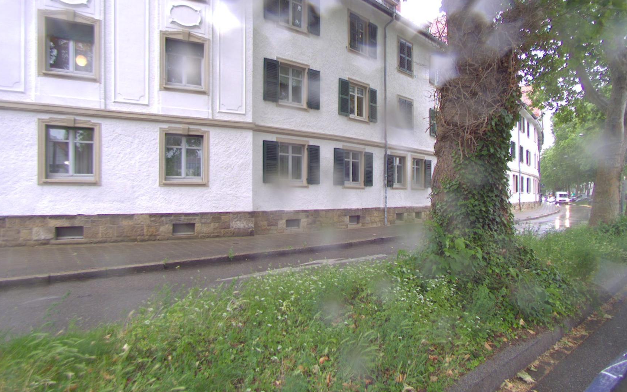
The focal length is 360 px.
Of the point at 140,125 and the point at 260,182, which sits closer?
the point at 140,125

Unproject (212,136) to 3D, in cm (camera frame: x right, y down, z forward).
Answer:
(-340, -195, 1234)

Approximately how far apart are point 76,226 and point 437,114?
35.0 feet

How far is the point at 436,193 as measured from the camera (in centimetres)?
500

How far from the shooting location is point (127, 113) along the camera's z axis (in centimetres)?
1122

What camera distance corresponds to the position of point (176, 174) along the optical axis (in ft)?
40.8

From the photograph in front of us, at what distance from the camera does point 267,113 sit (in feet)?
44.3

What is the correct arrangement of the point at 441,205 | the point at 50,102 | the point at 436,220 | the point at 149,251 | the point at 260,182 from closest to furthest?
1. the point at 436,220
2. the point at 441,205
3. the point at 149,251
4. the point at 50,102
5. the point at 260,182

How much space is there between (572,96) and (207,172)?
18.2m

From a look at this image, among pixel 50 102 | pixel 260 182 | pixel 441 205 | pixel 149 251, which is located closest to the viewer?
pixel 441 205

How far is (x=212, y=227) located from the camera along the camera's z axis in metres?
12.3

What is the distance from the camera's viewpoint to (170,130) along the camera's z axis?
1181cm

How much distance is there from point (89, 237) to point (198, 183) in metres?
3.43

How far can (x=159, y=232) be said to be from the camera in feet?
38.1

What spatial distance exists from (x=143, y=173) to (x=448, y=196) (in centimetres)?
982

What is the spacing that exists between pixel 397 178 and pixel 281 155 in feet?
23.0

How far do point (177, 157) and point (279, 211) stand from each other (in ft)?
13.2

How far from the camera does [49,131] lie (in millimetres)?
10748

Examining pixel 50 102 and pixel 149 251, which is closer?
pixel 149 251

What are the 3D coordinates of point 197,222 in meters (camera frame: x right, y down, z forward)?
(-3.80, 0.82, 12.07)

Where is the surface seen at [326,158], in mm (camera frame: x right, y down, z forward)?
(548, -1490, 15115)

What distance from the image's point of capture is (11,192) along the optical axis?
1024cm

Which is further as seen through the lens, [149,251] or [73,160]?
[73,160]
